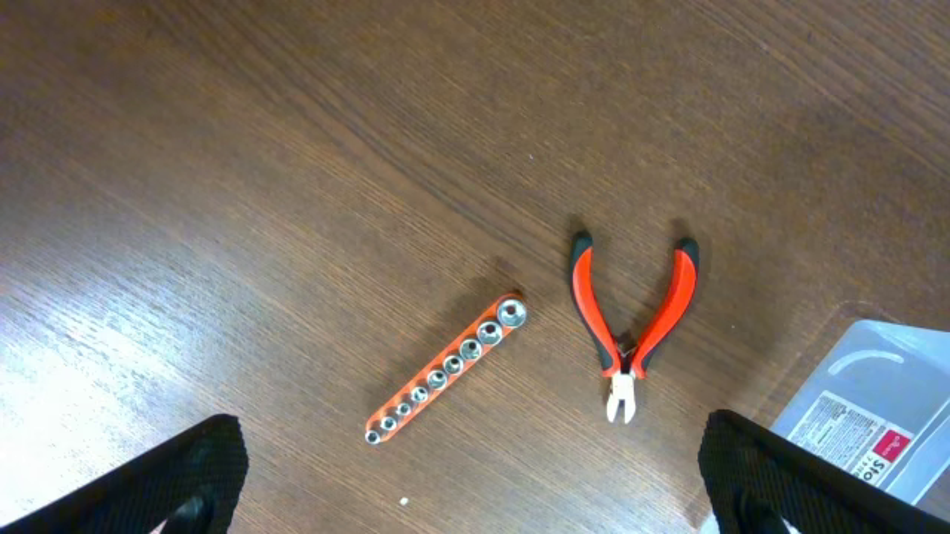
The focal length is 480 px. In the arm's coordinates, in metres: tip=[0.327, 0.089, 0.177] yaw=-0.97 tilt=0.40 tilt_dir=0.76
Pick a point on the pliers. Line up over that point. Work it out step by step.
Pliers: pixel (625, 362)
Going straight down, the gripper lands at: (494, 308)
Error right in the picture ~ 0.075 m
Error up in the picture ~ -0.031 m
Picture right, in the arm's axes = (cos(yaw), sin(yaw)) = (cos(-0.97), sin(-0.97)) = (0.565, -0.825)
Picture up, in the arm's axes = (-sin(yaw), cos(yaw)) = (0.825, 0.565)
Move = error right * picture right + error up * picture up = 0.075 * (0.565, -0.825) + (-0.031) * (0.825, 0.565) = (0.017, -0.079) m
Target = tip + move = (0.327, 0.089) + (0.017, -0.079) = (0.344, 0.010) m
Distance to move = sqrt(0.017**2 + (-0.079)**2) = 0.081 m
Lined up before moving (within 0.02 m)? 0.081 >= 0.02, so no
